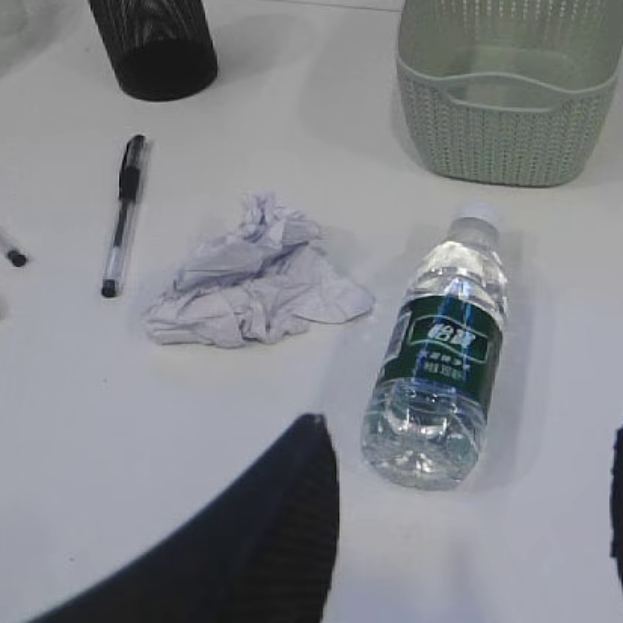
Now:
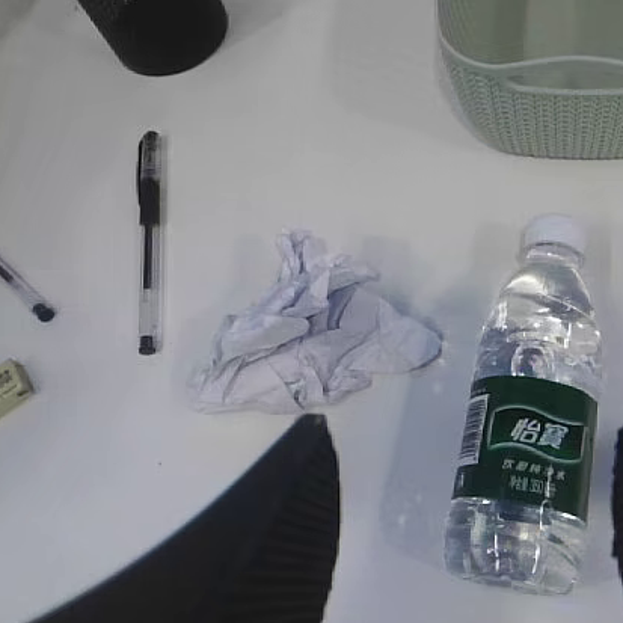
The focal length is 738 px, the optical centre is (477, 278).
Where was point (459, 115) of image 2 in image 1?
[405, 148]
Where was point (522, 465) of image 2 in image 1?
[435, 355]
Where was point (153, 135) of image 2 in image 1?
[140, 138]
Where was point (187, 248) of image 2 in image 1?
[158, 222]
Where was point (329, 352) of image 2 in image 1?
[276, 293]
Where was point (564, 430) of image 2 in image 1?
[473, 337]
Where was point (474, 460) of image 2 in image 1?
[395, 356]
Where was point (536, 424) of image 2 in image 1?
[449, 328]
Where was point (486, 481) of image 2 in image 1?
[403, 367]
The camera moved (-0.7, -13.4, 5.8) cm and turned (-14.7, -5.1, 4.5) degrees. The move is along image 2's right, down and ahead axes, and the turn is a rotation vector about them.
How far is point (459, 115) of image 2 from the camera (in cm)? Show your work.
In image 1: (405, 148)
Lens distortion: small
Corrected for the turn = (405, 148) rotated by (14.7, 5.1, -4.5) degrees = (449, -56)
Parallax in y = -56 - 115 = -171 px
Pixels from centre = -56 - 278 = -334 px
Depth = (focal length × move down - pixels from centre × move ahead) / parallax = (738 × (-13.4) - (-334) × 5.8) / (-171) = (-9889.2 - (-1937.2)) / (-171) = -7952 / (-171) = 46.5 cm
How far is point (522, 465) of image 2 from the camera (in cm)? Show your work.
In image 1: (435, 355)
Lens distortion: small
Corrected for the turn = (435, 355) rotated by (14.7, 5.1, -4.5) degrees = (500, 165)
Parallax in y = 165 - 465 = -300 px
Pixels from centre = 165 - 278 = -113 px
Depth = (focal length × move down - pixels from centre × move ahead) / parallax = (738 × (-13.4) - (-113) × 5.8) / (-300) = (-9889.2 - (-655.4)) / (-300) = -9233.8 / (-300) = 30.8 cm
